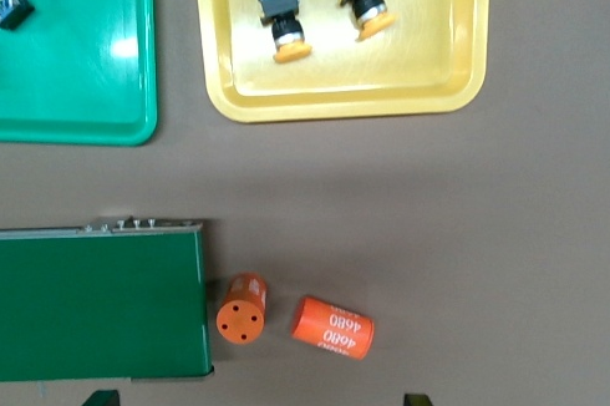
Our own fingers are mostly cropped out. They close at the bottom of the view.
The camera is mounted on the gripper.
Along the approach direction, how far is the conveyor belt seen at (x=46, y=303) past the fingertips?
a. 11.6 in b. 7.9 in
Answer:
a. 11.6 in
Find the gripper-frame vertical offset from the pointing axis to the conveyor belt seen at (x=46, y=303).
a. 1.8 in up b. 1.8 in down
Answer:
b. 1.8 in down
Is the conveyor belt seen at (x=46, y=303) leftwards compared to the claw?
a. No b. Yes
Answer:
b. Yes
